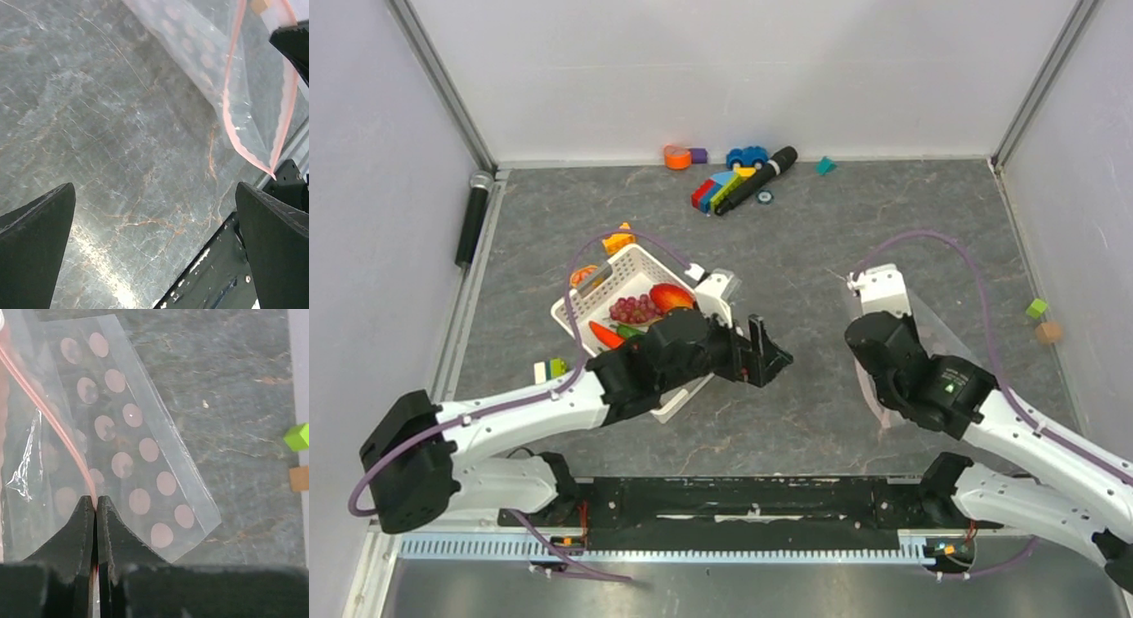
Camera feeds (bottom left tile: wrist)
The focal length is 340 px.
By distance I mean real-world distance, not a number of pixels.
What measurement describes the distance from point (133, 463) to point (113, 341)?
135 millimetres

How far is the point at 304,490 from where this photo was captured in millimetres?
470

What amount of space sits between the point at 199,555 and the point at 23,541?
0.187 m

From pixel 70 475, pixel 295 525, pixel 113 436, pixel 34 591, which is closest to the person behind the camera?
pixel 34 591

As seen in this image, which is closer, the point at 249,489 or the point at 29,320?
the point at 29,320

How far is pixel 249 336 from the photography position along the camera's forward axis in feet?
1.549

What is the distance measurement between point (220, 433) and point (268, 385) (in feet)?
0.371

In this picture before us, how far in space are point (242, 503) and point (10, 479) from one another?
0.265 metres

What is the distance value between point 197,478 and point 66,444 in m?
0.155

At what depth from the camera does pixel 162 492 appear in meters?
0.364

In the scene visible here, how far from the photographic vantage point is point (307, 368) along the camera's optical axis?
516 mm

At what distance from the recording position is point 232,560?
1.298 ft

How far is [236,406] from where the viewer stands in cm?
43.9

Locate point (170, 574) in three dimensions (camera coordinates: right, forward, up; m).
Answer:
(0.001, 0.034, -0.011)

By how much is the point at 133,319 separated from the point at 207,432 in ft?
0.507

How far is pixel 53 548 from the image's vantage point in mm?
85

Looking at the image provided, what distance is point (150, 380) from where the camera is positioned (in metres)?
0.382

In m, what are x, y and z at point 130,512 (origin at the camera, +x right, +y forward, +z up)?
(-0.026, 0.341, -0.050)

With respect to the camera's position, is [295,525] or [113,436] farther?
[295,525]

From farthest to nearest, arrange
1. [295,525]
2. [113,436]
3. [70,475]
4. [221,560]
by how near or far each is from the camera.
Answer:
[295,525], [221,560], [113,436], [70,475]

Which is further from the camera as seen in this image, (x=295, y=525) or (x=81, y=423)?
(x=295, y=525)

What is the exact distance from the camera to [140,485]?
0.352 metres

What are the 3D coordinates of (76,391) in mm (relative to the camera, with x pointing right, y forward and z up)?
(-79, 333, 73)
